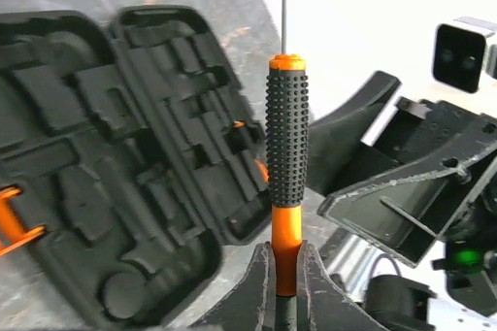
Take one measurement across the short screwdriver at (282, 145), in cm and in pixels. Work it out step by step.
Real span ≈ 1.3 cm
Endpoints: (266, 145), (308, 145)
Span in pixels = 308 - 266 = 42 px
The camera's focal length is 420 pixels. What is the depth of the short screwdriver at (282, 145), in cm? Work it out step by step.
Distance from the camera = focal length · real span / span in pixels = 420 · 1.3 / 42 = 13.0 cm
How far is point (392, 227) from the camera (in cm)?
24.6
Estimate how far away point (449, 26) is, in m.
0.271
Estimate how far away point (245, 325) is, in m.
0.079
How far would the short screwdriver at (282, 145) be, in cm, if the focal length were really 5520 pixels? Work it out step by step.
Distance from the camera = focal length · real span / span in pixels = 5520 · 1.3 / 42 = 170.9 cm
